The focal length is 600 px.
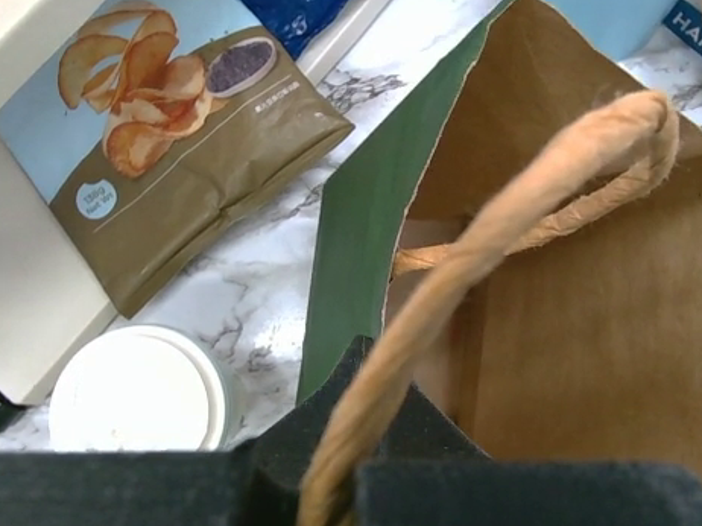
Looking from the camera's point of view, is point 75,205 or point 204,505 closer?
point 204,505

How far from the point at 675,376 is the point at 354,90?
32.4cm

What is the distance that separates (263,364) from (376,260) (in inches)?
11.30

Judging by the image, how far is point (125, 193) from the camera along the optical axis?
15.81 inches

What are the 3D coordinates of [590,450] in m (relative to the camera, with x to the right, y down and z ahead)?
(0.097, 0.076, 0.231)

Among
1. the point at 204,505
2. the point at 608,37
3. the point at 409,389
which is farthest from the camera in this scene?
the point at 608,37

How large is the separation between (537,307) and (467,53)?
152 millimetres

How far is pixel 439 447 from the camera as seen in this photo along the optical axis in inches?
3.13

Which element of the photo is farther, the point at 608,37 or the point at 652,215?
the point at 608,37

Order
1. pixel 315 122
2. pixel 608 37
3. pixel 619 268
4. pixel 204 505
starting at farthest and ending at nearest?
1. pixel 608 37
2. pixel 315 122
3. pixel 619 268
4. pixel 204 505

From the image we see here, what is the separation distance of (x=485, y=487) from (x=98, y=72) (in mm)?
435

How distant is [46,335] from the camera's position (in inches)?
15.90

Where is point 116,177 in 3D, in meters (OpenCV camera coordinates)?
(-0.153, -0.056, 0.404)

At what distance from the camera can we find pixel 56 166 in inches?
16.28

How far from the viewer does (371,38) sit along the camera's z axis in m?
0.46

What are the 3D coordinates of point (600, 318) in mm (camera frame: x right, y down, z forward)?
(100, 22, 229)

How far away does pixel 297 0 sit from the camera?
0.41 m

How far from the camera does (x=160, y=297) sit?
43.3 cm

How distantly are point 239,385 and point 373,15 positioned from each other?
0.28 meters

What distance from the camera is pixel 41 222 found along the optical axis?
0.42 meters

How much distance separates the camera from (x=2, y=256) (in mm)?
416

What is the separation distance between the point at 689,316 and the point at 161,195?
31.6 centimetres
